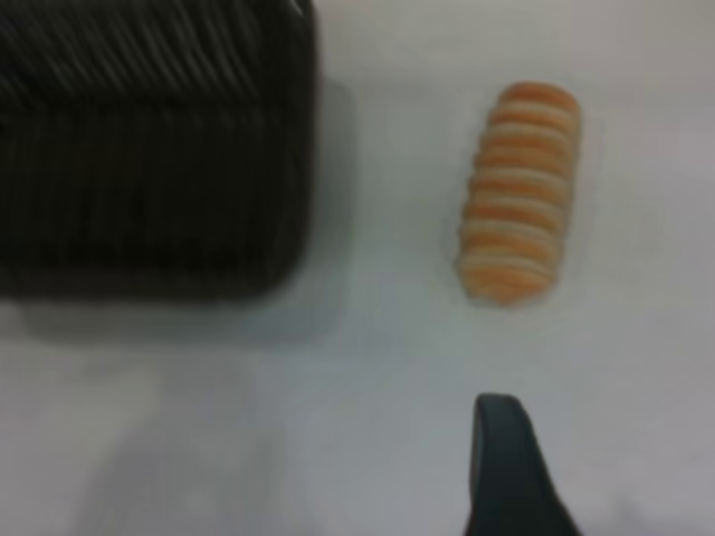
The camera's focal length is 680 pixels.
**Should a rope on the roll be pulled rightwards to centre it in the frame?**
No

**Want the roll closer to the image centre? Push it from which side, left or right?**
Right

